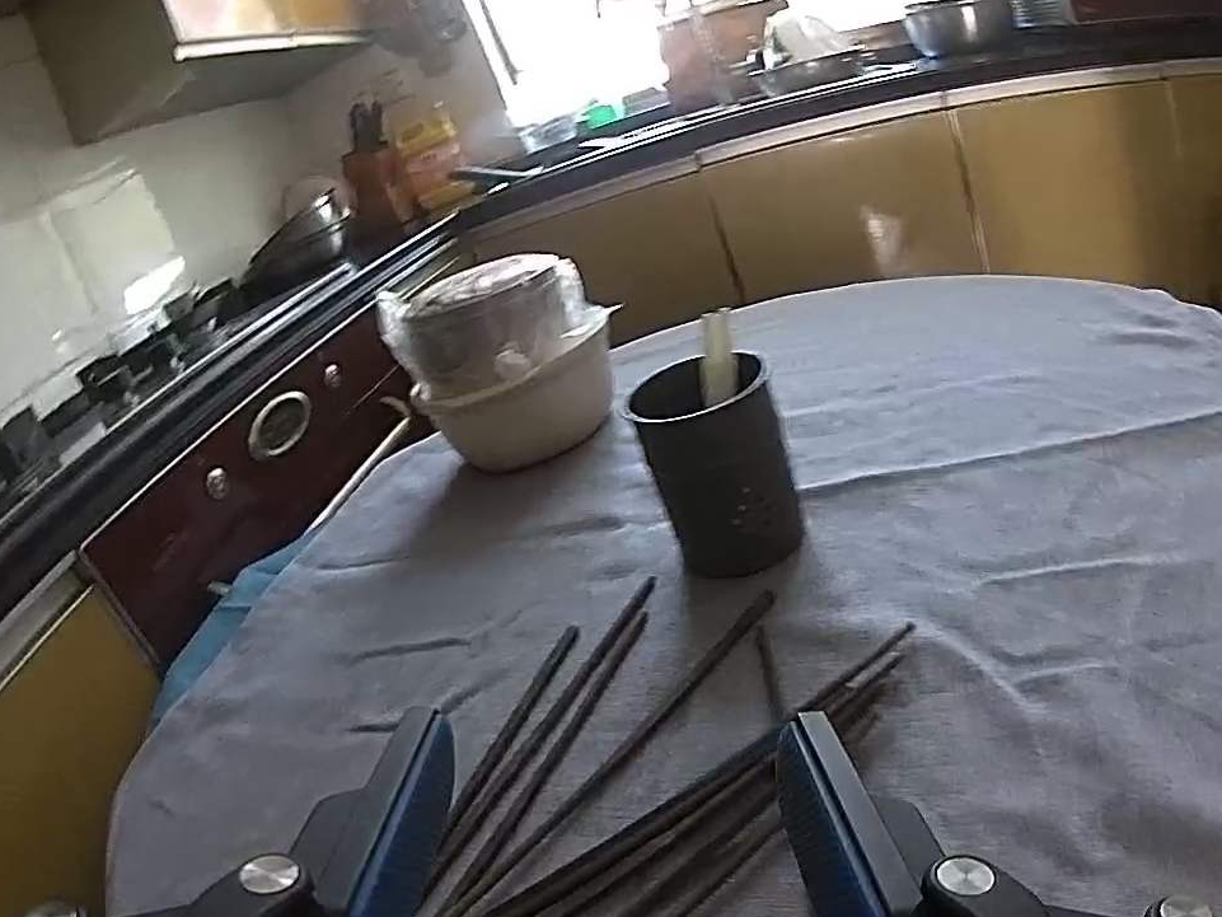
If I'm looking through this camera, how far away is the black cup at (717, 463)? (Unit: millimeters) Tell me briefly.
In this image, the depth of the black cup at (717, 463) is roughly 390 millimeters.
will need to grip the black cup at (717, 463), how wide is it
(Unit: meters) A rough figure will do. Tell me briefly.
The black cup at (717, 463) is roughly 0.07 meters across.
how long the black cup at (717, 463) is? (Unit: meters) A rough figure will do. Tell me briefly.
In real life, the black cup at (717, 463) is about 0.13 meters long.
